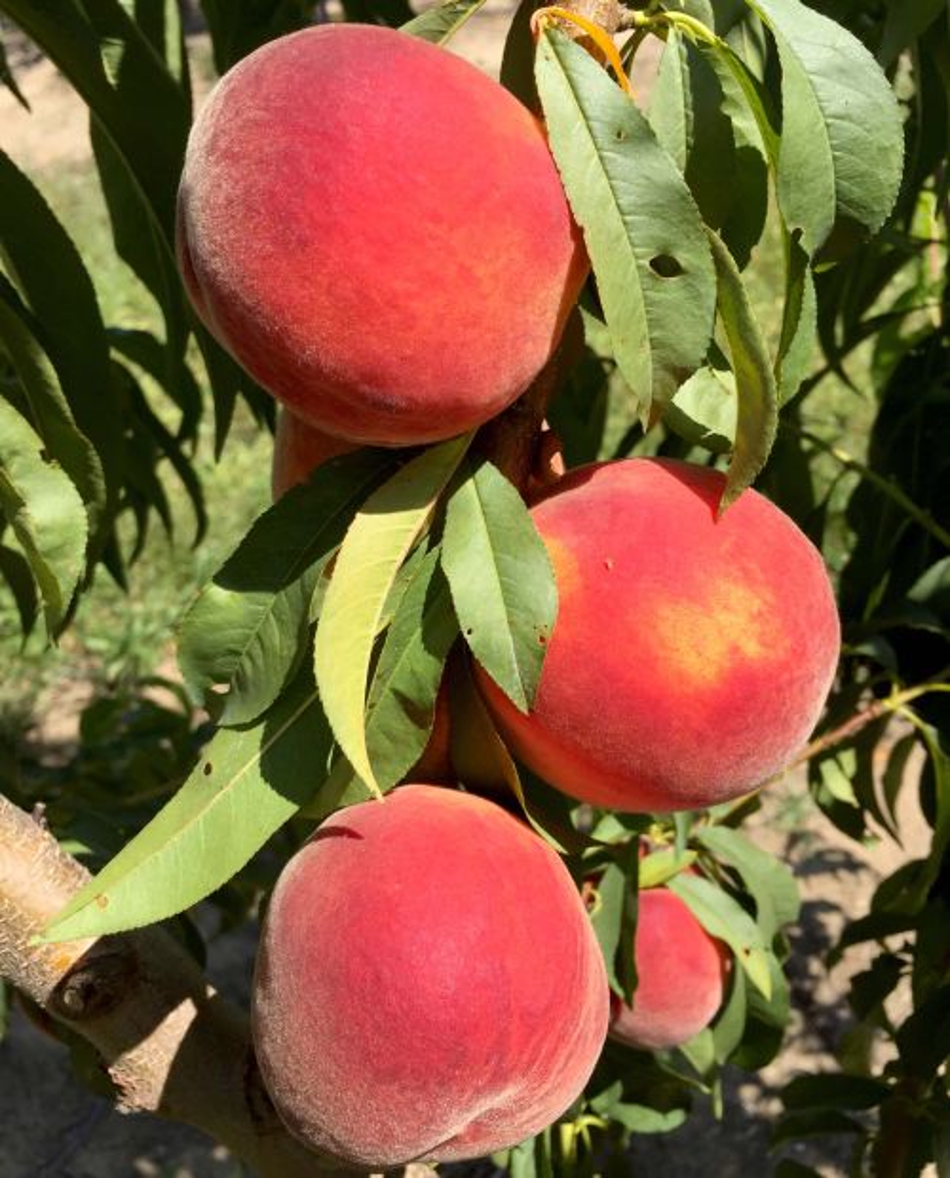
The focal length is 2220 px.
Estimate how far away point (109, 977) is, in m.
0.48
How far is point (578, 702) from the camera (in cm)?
43.1
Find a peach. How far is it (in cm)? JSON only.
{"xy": [377, 234], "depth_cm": 39.6}
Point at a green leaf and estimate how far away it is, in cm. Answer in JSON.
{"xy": [631, 223], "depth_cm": 40.9}
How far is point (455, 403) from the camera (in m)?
0.41
